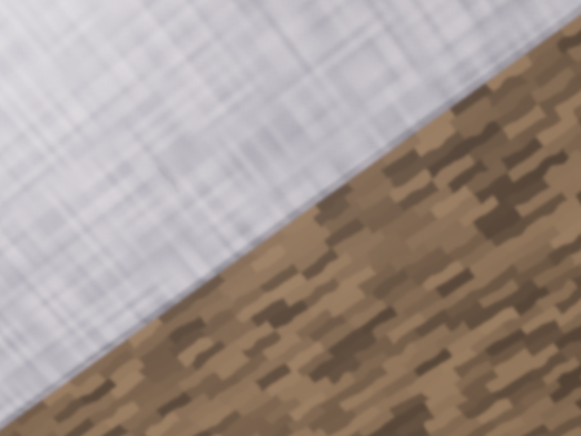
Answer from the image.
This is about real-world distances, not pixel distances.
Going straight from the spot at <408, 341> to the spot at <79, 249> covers 0.807 m.
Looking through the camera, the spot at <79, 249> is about 0.212 m away.
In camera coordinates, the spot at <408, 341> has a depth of 0.996 m.
